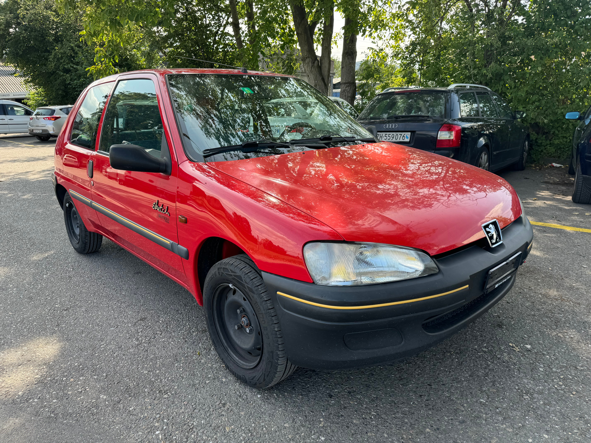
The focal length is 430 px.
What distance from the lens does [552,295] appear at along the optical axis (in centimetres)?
328

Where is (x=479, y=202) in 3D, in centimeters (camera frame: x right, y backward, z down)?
(99, -234, -10)

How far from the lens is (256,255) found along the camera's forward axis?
2049mm

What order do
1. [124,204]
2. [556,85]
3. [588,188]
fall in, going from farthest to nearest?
[556,85]
[588,188]
[124,204]

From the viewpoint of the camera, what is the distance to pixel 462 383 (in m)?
2.34

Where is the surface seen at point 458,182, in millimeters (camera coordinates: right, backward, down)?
(953, -2537, -225)

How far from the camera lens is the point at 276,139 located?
2947mm

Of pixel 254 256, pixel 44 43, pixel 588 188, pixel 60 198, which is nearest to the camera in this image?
pixel 254 256

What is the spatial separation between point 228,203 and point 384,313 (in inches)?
36.9

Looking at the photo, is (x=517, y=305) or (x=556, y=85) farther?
(x=556, y=85)

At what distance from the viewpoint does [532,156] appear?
930 centimetres

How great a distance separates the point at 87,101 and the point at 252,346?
297 centimetres

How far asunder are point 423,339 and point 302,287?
24.4 inches

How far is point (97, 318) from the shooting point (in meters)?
3.22

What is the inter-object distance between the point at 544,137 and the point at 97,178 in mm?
9041

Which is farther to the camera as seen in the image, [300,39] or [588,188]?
[300,39]

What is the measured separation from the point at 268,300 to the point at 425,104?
17.0 feet

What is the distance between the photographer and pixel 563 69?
8727mm

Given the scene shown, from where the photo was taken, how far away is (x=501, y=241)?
7.48 feet

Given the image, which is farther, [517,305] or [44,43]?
[44,43]

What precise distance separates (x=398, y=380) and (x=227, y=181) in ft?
4.73

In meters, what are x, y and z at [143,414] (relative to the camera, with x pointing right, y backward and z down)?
(-0.77, -2.20, 0.98)

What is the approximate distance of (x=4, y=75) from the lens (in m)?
58.1
